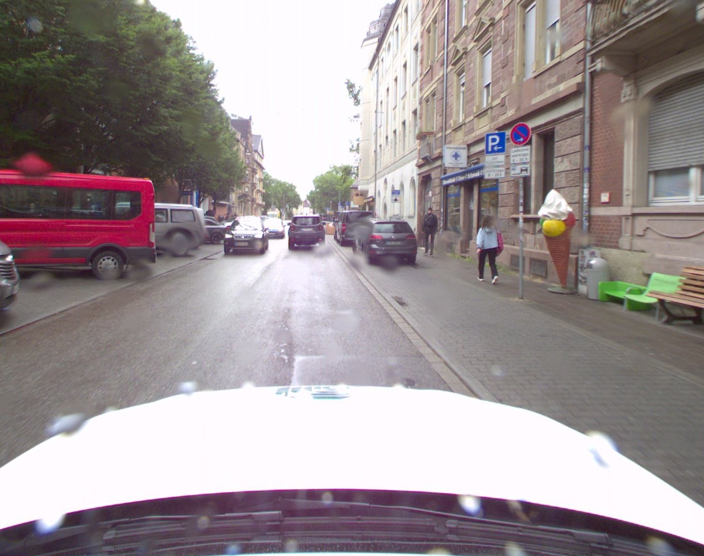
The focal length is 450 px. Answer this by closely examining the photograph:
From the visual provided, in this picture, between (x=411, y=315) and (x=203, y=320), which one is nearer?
(x=203, y=320)

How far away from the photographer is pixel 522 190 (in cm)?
1256

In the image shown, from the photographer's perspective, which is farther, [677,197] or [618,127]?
[618,127]

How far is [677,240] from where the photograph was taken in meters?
7.47

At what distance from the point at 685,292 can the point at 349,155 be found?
55327mm

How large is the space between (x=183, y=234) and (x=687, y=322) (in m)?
14.7

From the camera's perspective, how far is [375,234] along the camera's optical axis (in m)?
14.4

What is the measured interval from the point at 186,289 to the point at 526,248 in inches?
327

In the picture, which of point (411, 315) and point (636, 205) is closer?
point (411, 315)

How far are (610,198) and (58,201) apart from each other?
11.5 m

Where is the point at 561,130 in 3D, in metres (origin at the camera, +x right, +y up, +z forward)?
(4.57, 3.25, 10.16)

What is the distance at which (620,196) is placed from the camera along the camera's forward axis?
8.69 meters

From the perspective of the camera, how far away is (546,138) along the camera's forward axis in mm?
11287

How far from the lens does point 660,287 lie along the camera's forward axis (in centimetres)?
764

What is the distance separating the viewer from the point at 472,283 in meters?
10.5

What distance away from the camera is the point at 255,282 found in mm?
10494

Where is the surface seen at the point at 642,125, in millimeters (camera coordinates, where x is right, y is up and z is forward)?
(5047, 2673, 8203)

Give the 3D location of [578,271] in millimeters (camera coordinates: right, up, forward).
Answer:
(4387, 195, 9472)

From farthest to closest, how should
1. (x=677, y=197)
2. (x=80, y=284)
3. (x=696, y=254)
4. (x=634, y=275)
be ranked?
(x=80, y=284) → (x=634, y=275) → (x=677, y=197) → (x=696, y=254)

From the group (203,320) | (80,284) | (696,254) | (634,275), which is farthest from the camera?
(80,284)

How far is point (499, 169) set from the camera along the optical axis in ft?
29.2

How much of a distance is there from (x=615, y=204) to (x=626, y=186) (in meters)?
0.45

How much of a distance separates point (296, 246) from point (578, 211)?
51.3 feet
